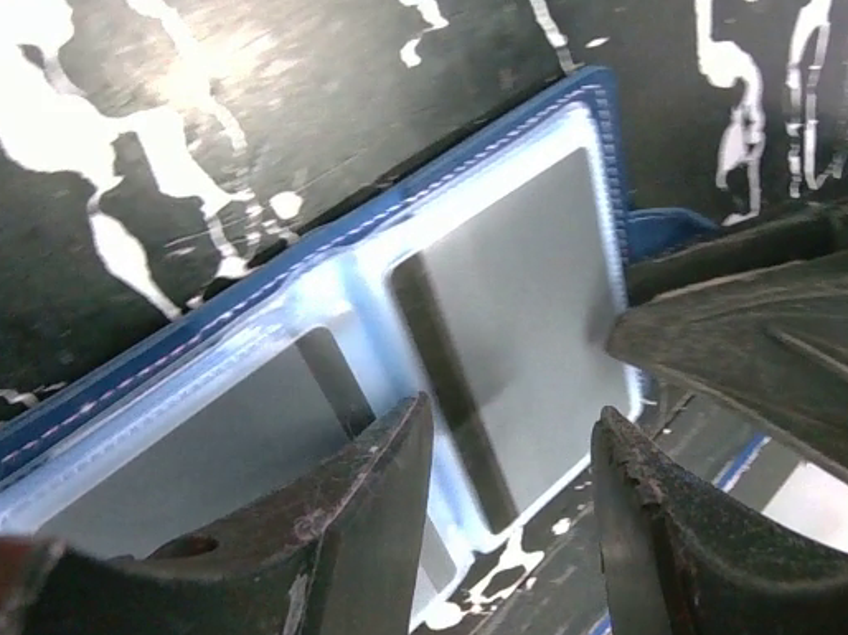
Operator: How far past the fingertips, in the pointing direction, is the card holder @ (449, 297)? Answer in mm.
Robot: 18 mm
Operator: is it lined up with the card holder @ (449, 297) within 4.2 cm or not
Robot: yep
